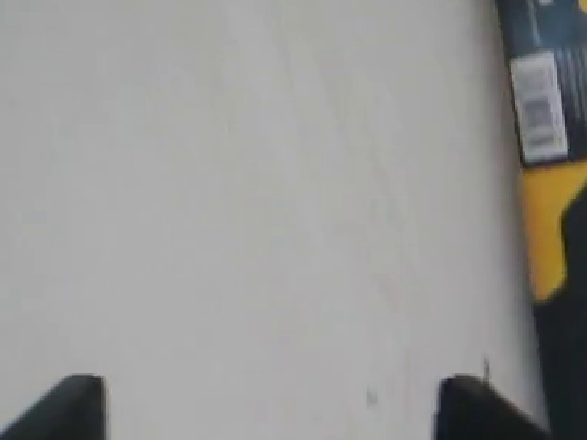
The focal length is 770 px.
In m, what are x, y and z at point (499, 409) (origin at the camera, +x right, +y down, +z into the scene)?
(0.028, 0.026, 0.105)

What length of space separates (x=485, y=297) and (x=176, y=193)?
0.095 m

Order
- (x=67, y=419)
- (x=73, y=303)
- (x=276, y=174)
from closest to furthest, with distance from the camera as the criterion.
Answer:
(x=67, y=419), (x=276, y=174), (x=73, y=303)

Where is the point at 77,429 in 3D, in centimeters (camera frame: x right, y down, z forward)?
(-2.9, 2.8, 10.2)

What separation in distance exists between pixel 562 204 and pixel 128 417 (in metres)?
0.148

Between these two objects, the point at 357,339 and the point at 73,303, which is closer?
the point at 357,339

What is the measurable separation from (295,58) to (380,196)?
0.046 m

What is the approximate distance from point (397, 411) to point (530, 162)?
8.0cm

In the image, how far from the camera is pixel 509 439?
9.6 cm

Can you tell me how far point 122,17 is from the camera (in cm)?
22.8

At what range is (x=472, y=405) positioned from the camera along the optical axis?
106 millimetres

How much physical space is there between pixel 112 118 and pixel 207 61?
0.116 feet

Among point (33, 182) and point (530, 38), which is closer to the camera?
point (530, 38)

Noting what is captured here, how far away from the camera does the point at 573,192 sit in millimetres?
199

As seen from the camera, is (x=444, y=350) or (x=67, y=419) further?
(x=444, y=350)

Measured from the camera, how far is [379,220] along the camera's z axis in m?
0.218

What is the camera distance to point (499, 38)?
0.203m

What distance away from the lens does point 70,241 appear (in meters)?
0.243

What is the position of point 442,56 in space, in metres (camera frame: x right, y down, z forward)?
(0.040, -0.044, 0.207)

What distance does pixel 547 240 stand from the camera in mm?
203

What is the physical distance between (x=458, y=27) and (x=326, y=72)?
0.037 meters

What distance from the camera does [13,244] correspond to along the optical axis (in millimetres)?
249

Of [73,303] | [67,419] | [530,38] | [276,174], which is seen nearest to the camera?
[67,419]
